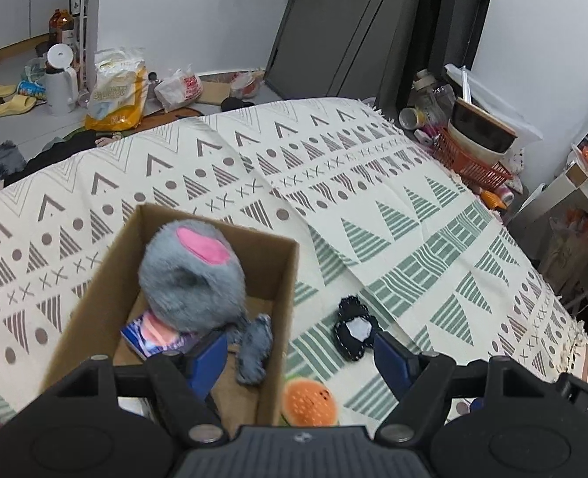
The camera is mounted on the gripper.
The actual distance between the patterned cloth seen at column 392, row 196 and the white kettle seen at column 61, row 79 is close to 1.326 meters.
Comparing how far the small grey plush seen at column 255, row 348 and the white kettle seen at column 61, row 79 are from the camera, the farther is the white kettle.
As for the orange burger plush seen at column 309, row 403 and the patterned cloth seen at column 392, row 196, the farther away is the patterned cloth.
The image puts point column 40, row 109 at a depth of 1.050 meters.
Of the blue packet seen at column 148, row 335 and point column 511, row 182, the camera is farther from point column 511, row 182.
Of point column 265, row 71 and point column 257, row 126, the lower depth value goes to point column 257, row 126.
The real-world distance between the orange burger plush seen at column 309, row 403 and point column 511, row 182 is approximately 0.926 meters.
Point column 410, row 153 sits 0.634 meters from the camera.
